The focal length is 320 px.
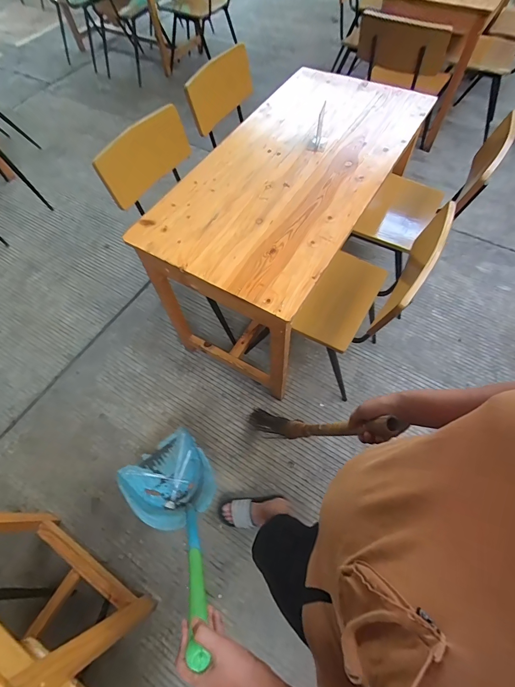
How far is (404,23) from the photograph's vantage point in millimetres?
1630

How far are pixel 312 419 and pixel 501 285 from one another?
1.307m

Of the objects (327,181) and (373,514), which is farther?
(327,181)

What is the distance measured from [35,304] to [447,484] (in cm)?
217.3

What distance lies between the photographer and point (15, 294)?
191.9 cm

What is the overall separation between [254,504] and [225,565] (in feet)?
0.847

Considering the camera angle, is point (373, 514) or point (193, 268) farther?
point (193, 268)

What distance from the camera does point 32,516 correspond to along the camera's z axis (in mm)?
1173

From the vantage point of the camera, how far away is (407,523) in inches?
11.36

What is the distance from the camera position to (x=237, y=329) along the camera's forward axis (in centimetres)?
174.5

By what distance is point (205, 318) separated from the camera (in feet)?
5.680

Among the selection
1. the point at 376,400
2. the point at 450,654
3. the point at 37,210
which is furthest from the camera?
the point at 37,210

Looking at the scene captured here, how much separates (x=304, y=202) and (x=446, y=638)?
1.052 metres

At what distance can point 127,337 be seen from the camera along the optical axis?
1711 millimetres

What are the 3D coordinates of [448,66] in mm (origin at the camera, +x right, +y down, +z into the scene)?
(1163, -1684, 1971)

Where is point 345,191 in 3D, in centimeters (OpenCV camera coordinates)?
(29.1, -50.5, 107.4)

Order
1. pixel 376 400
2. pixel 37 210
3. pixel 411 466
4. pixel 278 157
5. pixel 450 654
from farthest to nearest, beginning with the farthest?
1. pixel 37 210
2. pixel 278 157
3. pixel 376 400
4. pixel 411 466
5. pixel 450 654

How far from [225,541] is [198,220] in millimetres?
1188

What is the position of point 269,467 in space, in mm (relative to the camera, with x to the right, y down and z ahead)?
(50, 523, 1374)

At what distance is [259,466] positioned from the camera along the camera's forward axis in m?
1.378

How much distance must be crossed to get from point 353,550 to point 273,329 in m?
0.691

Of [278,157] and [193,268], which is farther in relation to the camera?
[278,157]

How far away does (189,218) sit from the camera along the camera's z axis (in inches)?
41.01
